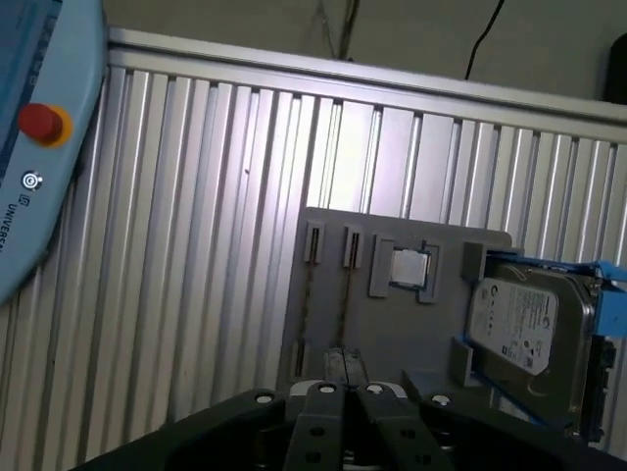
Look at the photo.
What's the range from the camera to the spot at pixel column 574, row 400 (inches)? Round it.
9 inches.
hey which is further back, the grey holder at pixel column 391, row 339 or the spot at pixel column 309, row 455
The grey holder at pixel column 391, row 339.
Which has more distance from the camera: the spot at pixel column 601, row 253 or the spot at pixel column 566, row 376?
The spot at pixel column 601, row 253.
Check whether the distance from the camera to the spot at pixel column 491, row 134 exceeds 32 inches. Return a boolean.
False
